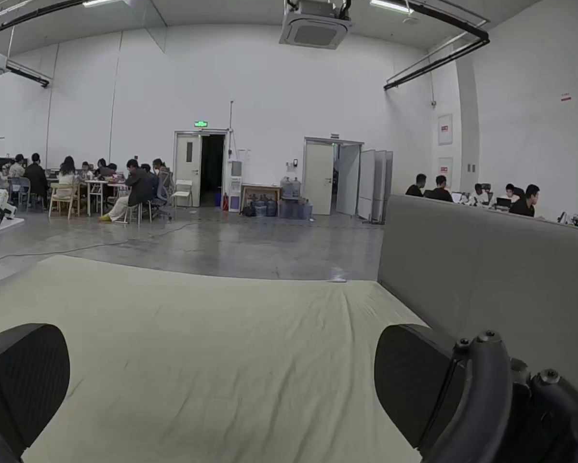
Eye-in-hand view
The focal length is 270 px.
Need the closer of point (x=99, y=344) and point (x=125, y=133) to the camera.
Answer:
point (x=99, y=344)
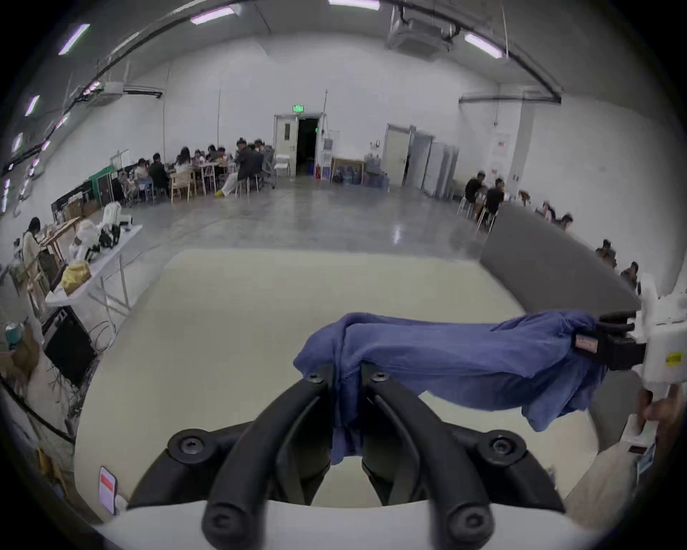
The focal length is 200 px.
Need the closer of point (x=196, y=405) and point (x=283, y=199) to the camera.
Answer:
point (x=196, y=405)
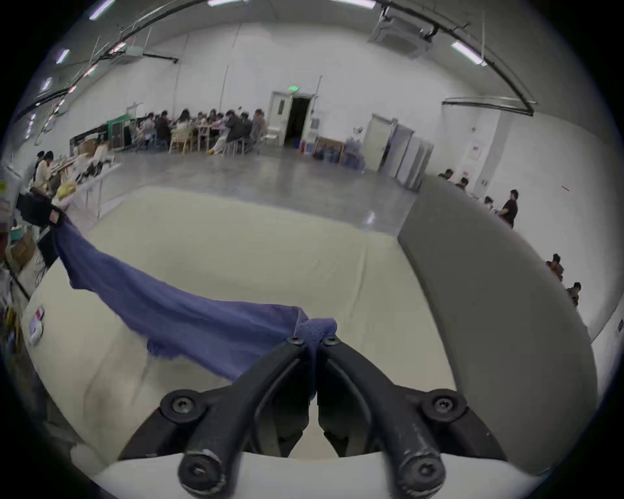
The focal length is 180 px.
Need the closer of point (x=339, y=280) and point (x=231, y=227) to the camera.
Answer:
point (x=339, y=280)
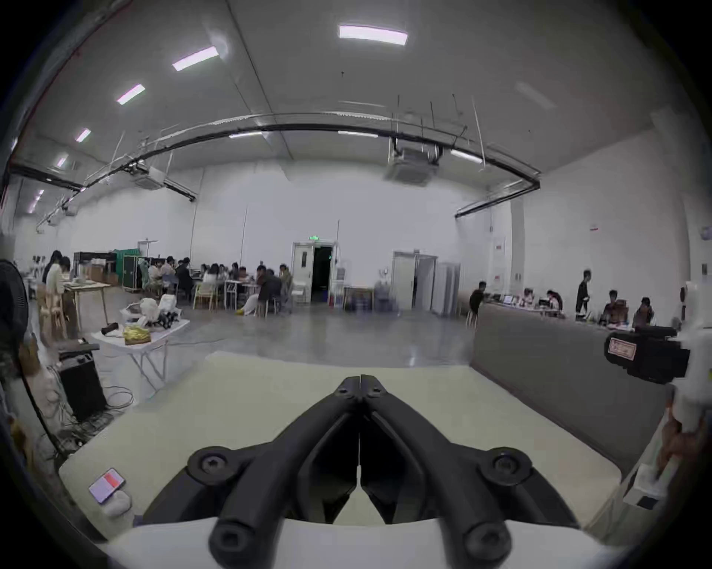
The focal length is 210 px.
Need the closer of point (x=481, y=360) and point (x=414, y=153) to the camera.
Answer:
point (x=481, y=360)
